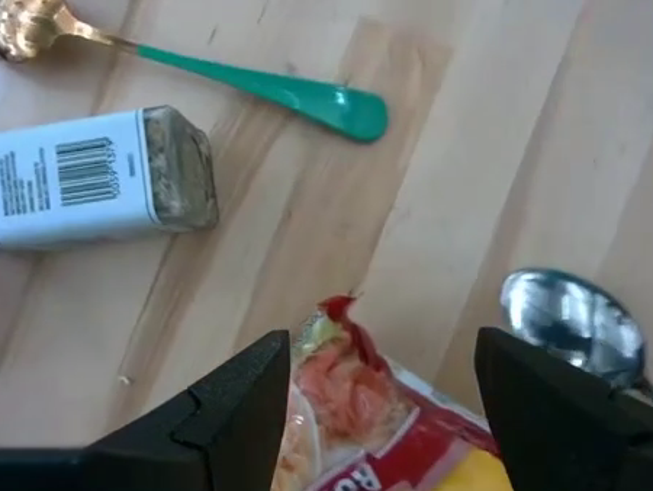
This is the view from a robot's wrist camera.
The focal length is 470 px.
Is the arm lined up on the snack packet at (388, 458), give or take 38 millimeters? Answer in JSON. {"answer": false}
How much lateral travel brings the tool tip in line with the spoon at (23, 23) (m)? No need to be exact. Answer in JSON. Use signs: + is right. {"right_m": -0.14}
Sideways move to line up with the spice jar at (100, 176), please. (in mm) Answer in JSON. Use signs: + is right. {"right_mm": -94}
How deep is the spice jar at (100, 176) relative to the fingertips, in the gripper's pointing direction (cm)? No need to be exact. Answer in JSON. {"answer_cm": 7}
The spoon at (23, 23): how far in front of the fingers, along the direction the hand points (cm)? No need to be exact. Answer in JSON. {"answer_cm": 12}
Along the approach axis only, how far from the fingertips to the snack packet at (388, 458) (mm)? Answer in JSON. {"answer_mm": 25}
